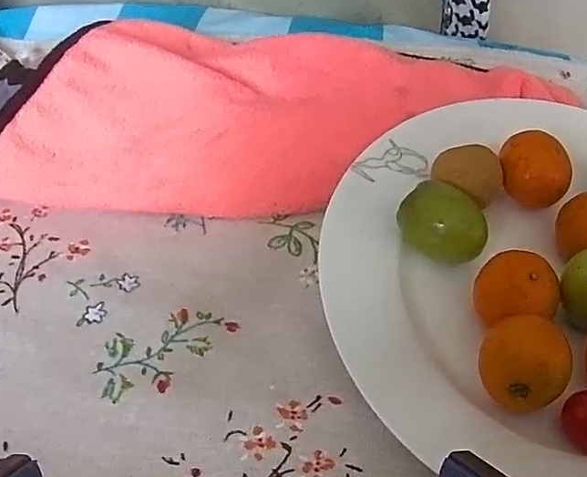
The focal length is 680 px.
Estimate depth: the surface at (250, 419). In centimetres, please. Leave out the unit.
22.3
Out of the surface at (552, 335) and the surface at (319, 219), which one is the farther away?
surface at (319, 219)
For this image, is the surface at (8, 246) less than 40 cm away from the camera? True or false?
True.
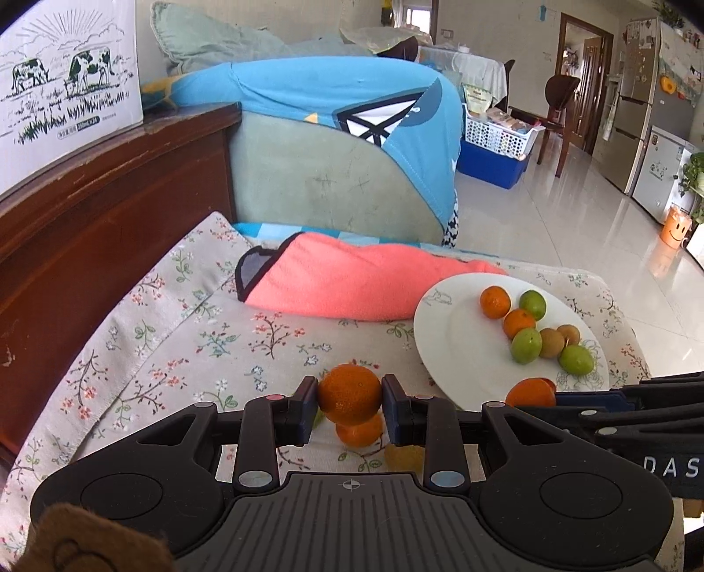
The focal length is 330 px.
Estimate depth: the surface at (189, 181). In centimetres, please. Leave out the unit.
34.6
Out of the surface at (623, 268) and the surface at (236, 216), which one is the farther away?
surface at (623, 268)
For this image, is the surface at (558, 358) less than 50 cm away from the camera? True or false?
True.
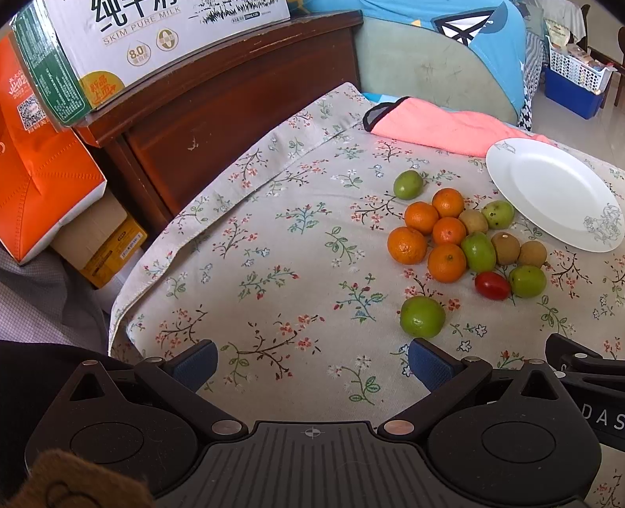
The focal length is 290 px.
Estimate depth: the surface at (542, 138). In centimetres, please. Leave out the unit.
31.3
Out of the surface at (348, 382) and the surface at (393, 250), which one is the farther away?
surface at (393, 250)
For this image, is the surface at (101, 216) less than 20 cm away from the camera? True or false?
False.
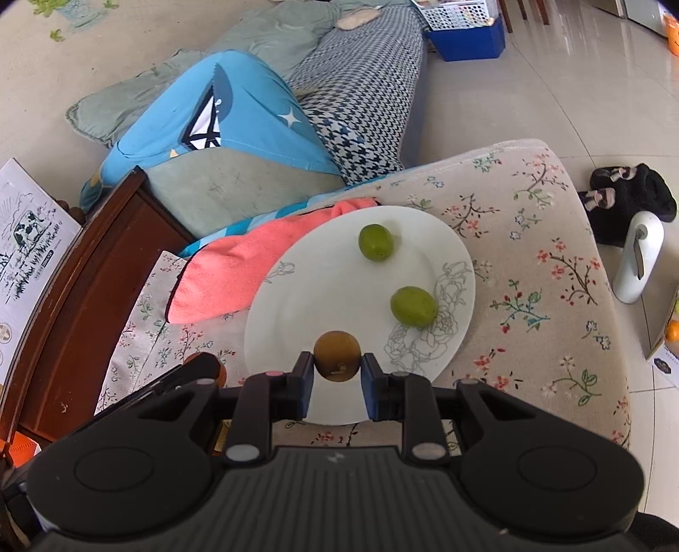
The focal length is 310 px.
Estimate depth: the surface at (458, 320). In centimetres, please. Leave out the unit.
19.9
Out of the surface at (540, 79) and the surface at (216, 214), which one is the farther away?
surface at (540, 79)
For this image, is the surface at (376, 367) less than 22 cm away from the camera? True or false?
True.
